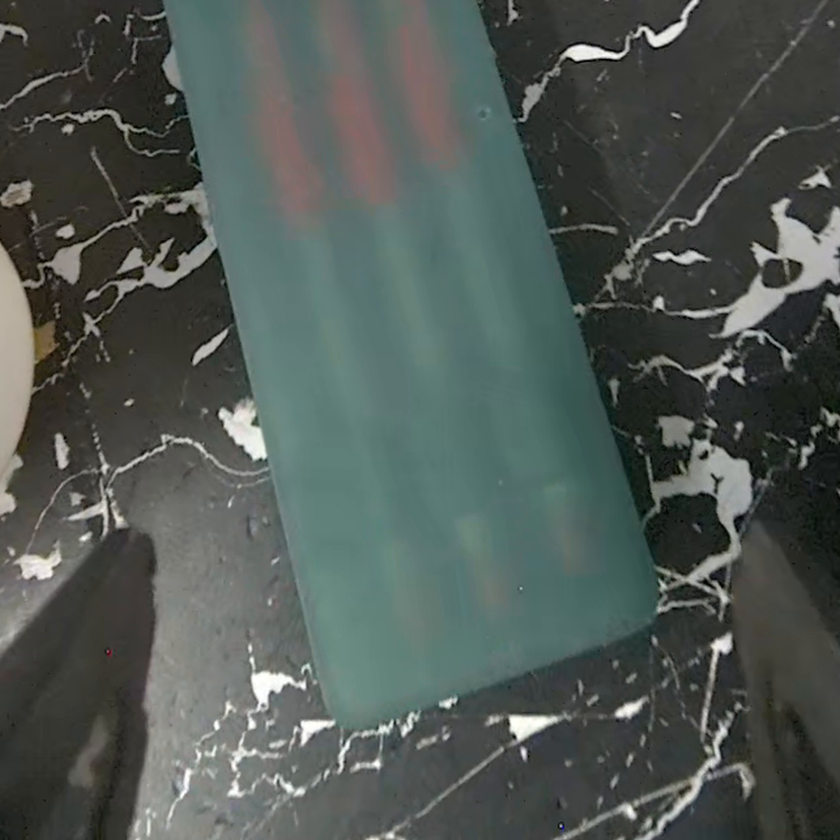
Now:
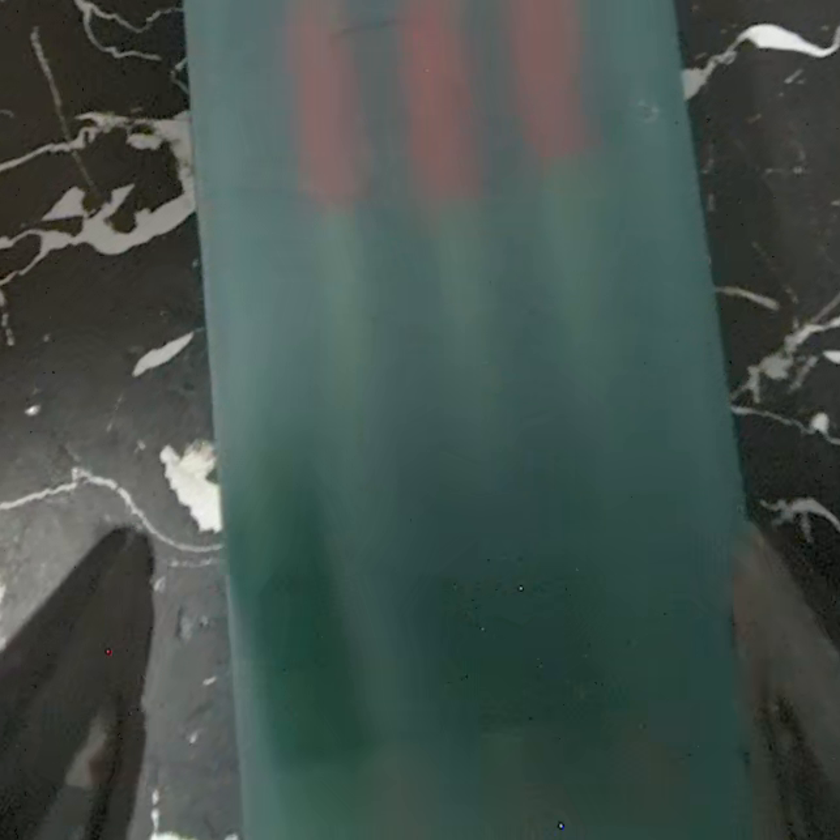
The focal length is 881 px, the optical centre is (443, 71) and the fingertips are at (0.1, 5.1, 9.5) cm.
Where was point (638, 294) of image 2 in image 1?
[508, 237]
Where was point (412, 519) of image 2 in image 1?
[383, 401]
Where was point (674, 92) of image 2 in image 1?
[505, 101]
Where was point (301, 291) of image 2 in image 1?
[294, 279]
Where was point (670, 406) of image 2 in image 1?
[539, 305]
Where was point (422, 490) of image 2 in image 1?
[387, 382]
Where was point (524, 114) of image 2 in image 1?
[410, 132]
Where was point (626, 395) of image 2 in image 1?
[503, 295]
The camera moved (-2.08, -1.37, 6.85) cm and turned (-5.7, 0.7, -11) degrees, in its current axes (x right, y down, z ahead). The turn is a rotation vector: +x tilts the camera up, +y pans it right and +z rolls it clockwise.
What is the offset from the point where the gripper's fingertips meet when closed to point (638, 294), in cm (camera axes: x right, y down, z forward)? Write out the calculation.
In image 1: (508, 237)
Lens distortion: small
With the camera's turn undone = (508, 237) rotated by (5.7, -0.7, 11) degrees = (472, 156)
Parallax in x = 472 - 638 = -166 px
Pixels from centre = 472 - 443 = 29 px
Depth = (focal length * move right - pixels from centre * move ahead) / parallax = (881 * (-2.08) - 29 * 6.85) / (-166) = (-1832.48 - 198.65) / (-166) = -2031.13 / (-166) = 12.2 cm
Right of the camera ≈ 2.7 cm
Down from the camera ≈ 2.9 cm
From the fingertips = (right, down, depth) - fingertips = (2.7, 2.9, 12.2) - (0.1, 5.1, 9.5) = (2.6, -2.2, 2.7) cm
Would closing now pinch that exact spot? no
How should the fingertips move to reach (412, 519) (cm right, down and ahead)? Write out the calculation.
In image 1: (383, 401)
Lens distortion: small
With the camera's turn undone = (383, 401) rotated by (5.7, -0.7, 11) degrees = (322, 287)
Parallax in y = 287 - 519 = -232 px
Pixels from centre = 287 - 71 = 216 px
Depth = (focal length * move down - pixels from centre * move ahead) / parallax = (881 * (-1.37) - 216 * 6.85) / (-232) = (-1206.97 - 1479.6) / (-232) = -2686.57 / (-232) = 11.6 cm
Right of the camera ≈ -0.4 cm
Down from the camera ≈ 5.5 cm
From the fingertips = (right, down, depth) - fingertips = (-0.4, 5.5, 11.6) - (0.1, 5.1, 9.5) = (-0.5, 0.4, 2.1) cm
Would closing now pinch that exact spot? no
